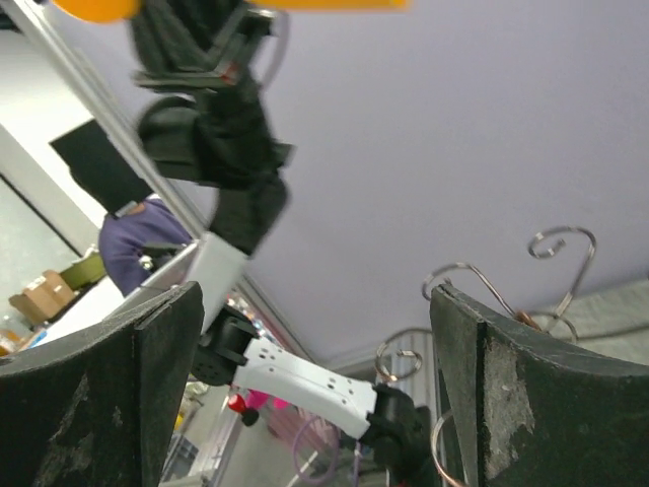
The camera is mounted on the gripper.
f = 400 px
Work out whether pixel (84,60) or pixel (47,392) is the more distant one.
Of the pair pixel (84,60) and pixel (47,392), the one farther out is pixel (84,60).
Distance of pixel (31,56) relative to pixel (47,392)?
The Euclidean distance from pixel (47,392) to pixel (31,56) measures 151.2 inches.
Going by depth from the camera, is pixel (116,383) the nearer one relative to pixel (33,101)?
yes
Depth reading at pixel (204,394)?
The distance between the lens and pixel (204,394) is 97.8 inches.
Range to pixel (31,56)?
Pixel (31,56) is at a depth of 114.7 inches.
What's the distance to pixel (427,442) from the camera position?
The camera is separated from pixel (427,442) by 23.4 inches.
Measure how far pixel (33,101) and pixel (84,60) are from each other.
Straight-line distance, pixel (33,101) to pixel (84,60): 110.5 inches.
